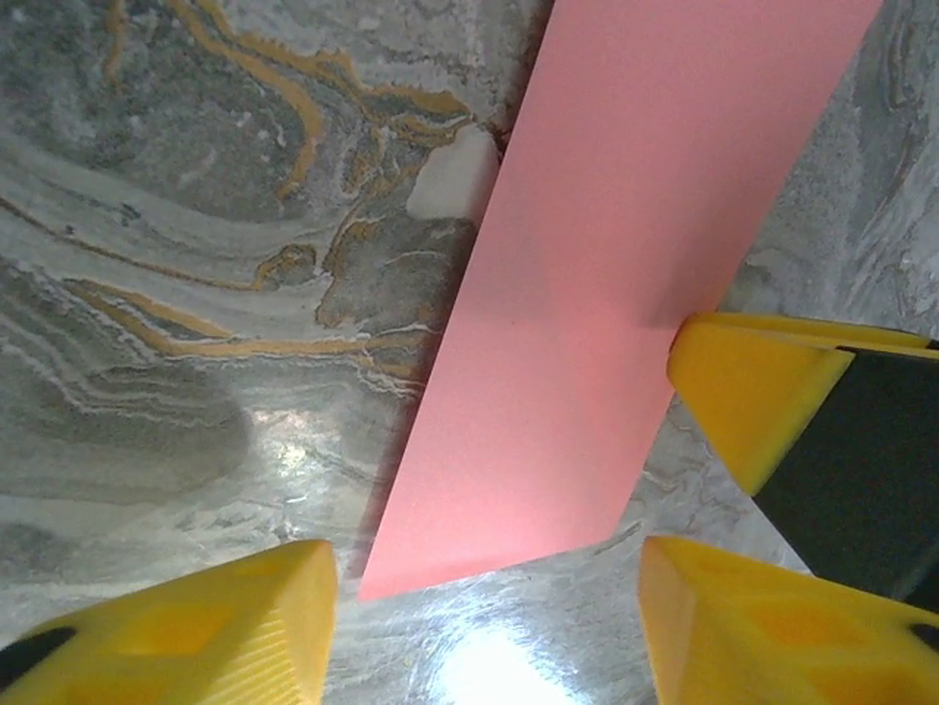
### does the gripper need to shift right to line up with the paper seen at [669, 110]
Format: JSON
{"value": true}

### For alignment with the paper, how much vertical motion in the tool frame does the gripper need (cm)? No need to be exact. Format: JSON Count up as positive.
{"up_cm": 7}

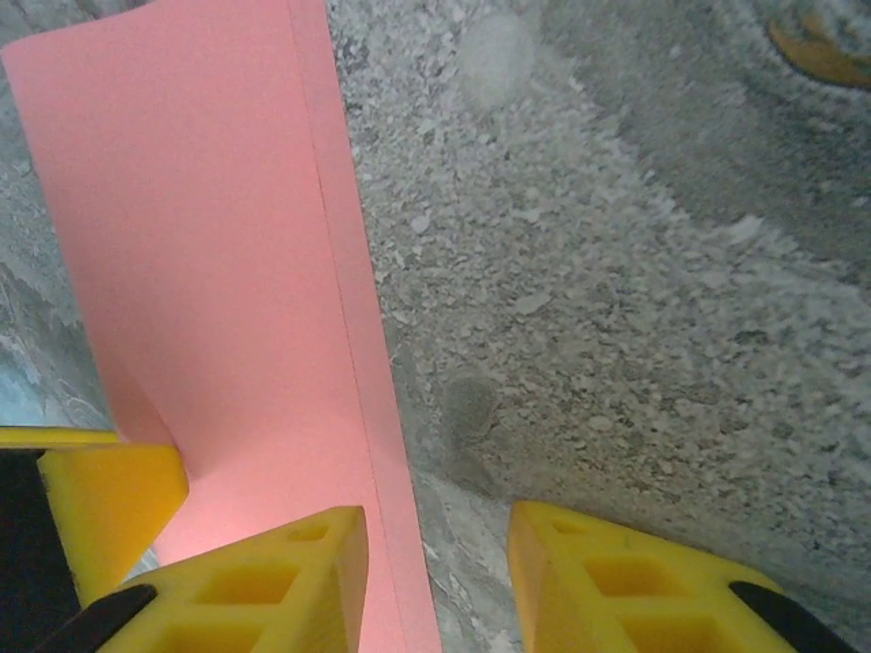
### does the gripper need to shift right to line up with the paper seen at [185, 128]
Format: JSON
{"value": false}

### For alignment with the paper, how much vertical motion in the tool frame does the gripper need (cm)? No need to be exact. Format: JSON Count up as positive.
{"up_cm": 6}

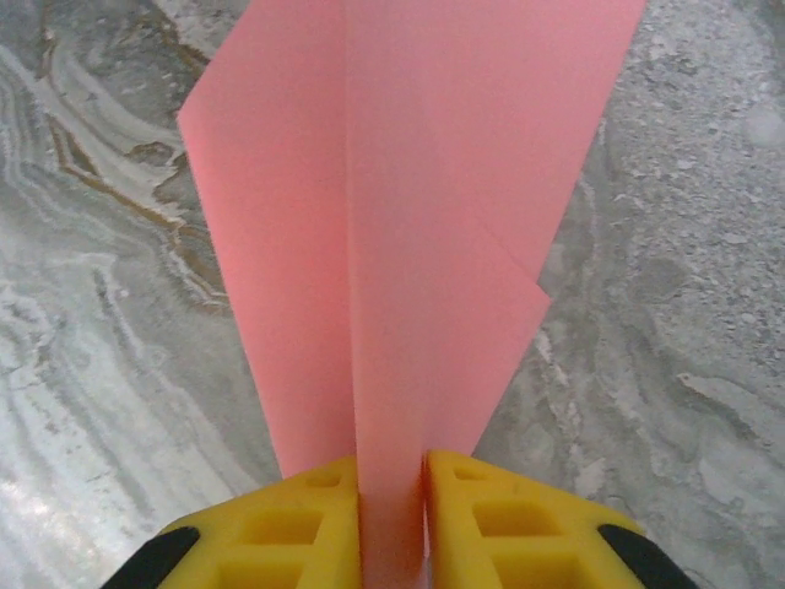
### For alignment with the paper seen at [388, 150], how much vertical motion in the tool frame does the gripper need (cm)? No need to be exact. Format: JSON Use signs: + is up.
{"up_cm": 5}

